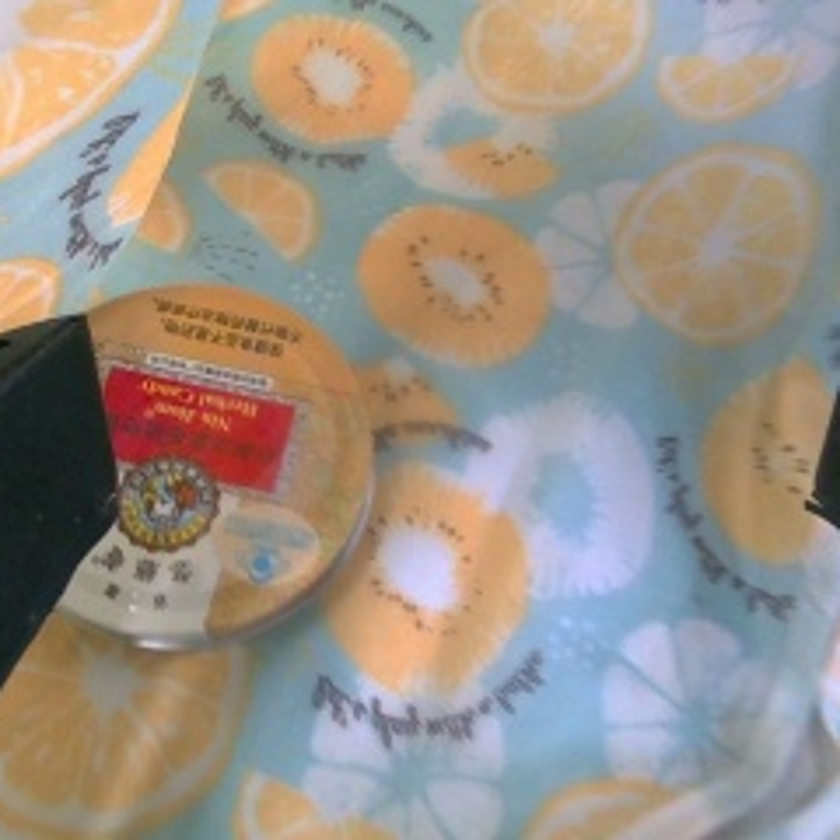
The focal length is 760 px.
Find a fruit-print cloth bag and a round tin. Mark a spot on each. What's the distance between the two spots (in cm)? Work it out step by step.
Fruit-print cloth bag: at (589, 201), depth ≈ 20.1 cm
Round tin: at (239, 432), depth ≈ 14.4 cm
Offset across the image ≈ 10.0 cm
Depth offset = 20.1 - 14.4 = 5.7 cm
Straight-line distance = √(offset across the image² + depth offset²) = √(10.0² + 5.7²) = 11.5 cm
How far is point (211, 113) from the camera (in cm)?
20.1
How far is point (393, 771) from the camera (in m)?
0.145
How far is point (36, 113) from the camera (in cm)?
19.2
